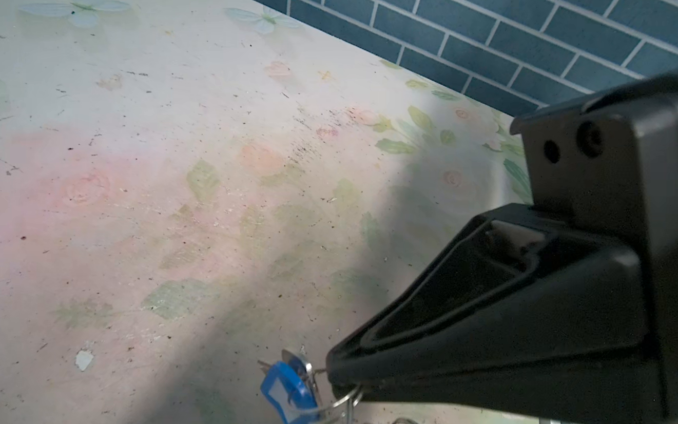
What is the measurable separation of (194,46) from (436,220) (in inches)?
14.71

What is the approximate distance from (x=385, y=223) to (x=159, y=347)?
0.718 feet

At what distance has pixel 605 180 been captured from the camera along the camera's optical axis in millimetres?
79

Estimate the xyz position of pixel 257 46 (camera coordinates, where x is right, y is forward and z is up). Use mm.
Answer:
(-115, 515, 213)

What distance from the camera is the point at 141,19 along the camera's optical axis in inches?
19.26

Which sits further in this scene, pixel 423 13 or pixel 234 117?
pixel 423 13

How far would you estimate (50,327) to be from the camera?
219 millimetres

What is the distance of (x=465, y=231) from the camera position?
0.431 feet

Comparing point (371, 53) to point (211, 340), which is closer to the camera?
point (211, 340)

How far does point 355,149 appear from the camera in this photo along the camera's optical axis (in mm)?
413

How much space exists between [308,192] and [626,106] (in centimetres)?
29.0

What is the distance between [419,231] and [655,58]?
17.56 inches

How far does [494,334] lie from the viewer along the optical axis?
0.272 ft

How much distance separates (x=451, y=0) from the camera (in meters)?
0.561

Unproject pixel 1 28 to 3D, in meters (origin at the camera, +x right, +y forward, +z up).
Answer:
(-0.372, 0.410, 0.188)

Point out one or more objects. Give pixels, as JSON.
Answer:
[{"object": "small split ring", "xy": [345, 405]}, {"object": "key", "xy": [288, 397]}]

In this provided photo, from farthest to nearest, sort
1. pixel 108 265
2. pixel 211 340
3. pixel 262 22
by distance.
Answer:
1. pixel 262 22
2. pixel 108 265
3. pixel 211 340

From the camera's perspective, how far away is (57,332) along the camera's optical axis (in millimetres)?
218
